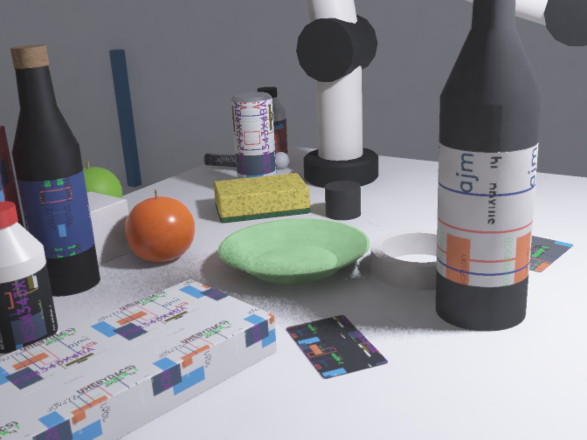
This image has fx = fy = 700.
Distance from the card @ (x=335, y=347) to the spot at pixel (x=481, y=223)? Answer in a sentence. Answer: The distance is about 15.0cm.
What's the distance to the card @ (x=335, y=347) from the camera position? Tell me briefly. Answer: 55.4cm, roughly.
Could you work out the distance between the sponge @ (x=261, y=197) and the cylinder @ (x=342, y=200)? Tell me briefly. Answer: About 9.9cm, straight-line.
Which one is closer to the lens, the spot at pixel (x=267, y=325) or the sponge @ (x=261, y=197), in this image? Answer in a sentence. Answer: Pretty sure it's the spot at pixel (x=267, y=325).
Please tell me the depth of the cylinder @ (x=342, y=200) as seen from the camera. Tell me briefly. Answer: About 82.3cm.
